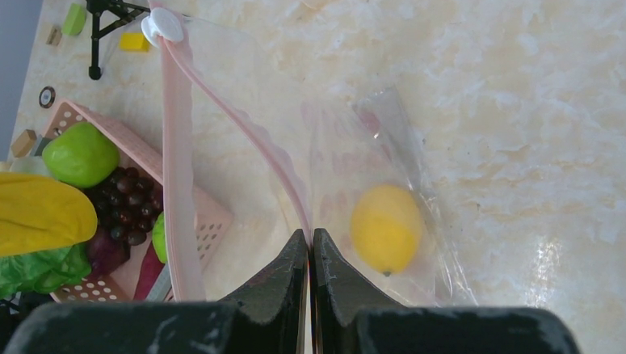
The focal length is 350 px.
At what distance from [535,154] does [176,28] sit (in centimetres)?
31.9

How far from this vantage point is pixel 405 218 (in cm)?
33.4

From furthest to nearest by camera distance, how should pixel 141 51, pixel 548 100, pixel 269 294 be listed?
pixel 141 51 > pixel 548 100 > pixel 269 294

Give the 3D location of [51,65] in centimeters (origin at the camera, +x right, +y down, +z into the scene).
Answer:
(-46.6, -19.9, 63.0)

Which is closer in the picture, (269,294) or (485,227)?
(269,294)

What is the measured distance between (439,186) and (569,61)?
0.164m

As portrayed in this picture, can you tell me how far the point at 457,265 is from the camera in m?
0.335

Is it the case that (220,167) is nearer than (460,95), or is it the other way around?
(460,95)

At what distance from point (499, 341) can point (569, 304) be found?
351 millimetres

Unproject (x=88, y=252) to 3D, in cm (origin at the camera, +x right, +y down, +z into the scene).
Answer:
(-27.5, 9.3, 42.7)

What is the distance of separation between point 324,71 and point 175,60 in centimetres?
28.8

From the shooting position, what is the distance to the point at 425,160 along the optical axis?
1.179 ft

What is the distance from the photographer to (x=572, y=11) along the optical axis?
32.4cm

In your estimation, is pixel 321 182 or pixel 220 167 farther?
pixel 220 167

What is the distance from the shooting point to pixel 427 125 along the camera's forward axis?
1.191 feet

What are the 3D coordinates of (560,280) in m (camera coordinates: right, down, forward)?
(0.220, 0.092, 0.300)

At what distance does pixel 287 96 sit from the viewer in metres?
0.432

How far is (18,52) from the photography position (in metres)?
0.685

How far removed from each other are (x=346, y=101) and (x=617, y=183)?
26.6 cm

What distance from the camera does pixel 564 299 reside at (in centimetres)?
29.7

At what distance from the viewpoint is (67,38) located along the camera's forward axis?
0.620 metres

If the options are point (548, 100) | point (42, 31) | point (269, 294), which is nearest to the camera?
point (269, 294)

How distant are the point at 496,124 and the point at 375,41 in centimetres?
16.1
